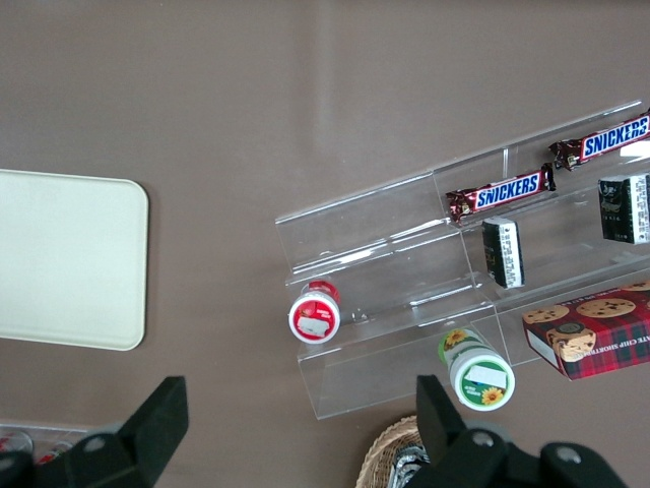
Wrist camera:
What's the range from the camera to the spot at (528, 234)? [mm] About 564 mm.
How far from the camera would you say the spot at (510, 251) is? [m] I'd say 0.435 m.
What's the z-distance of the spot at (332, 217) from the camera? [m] Looks like 0.577 m.
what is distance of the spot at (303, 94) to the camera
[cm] I'd say 56.1 cm.
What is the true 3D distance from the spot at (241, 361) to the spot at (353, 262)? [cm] Around 23.1 cm.
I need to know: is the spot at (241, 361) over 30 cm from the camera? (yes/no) Yes.
